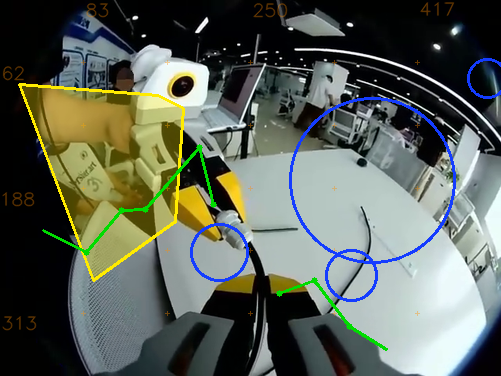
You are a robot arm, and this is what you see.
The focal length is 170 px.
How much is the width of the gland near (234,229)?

about 1.9 cm

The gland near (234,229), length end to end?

about 3.3 cm

